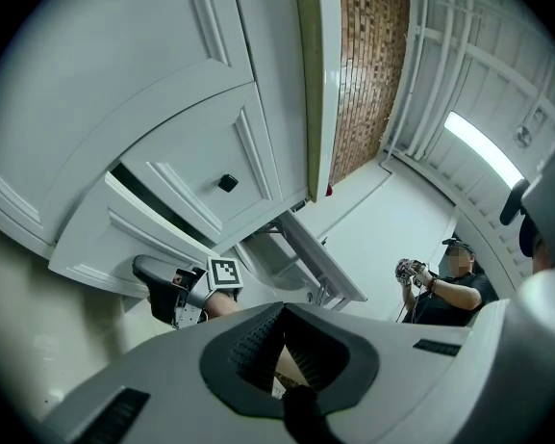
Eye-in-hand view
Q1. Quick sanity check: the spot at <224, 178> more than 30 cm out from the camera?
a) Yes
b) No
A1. b)

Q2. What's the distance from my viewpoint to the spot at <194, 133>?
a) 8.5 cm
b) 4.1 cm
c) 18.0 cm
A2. c)

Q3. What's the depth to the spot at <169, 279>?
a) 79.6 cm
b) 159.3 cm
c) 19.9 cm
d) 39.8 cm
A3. c)

